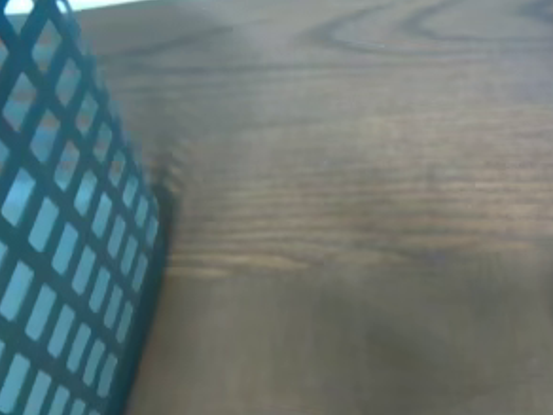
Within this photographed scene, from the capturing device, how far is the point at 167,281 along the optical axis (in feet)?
1.55

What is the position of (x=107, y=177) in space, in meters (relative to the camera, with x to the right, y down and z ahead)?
(-0.098, -0.017, 0.371)

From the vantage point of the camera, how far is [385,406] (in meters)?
0.38

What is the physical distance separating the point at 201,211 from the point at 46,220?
20.0cm

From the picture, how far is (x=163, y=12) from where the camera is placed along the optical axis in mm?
666

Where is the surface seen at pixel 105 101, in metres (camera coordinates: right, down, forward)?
(-0.097, -0.060, 0.369)

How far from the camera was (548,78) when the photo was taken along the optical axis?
1.631 feet

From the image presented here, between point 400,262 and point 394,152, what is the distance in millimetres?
101

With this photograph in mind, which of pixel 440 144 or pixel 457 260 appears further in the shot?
pixel 440 144

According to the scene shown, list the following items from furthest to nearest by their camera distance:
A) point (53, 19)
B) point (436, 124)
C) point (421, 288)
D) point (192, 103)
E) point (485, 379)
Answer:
point (192, 103)
point (436, 124)
point (421, 288)
point (485, 379)
point (53, 19)

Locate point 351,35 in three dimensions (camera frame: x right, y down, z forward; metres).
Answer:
(0.071, -0.158, 0.580)

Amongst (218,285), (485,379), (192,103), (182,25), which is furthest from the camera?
(182,25)

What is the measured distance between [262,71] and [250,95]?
31 mm

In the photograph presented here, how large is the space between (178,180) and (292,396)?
21.6cm

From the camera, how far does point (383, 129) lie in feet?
1.66

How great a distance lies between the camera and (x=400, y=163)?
0.48m

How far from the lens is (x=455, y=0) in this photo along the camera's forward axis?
57.4 cm

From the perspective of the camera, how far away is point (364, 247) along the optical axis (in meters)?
0.45

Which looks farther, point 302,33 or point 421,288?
point 302,33

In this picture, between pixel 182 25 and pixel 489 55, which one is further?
pixel 182 25

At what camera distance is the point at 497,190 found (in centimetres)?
44.8

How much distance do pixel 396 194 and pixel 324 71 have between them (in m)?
0.15

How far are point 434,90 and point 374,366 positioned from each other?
0.25m
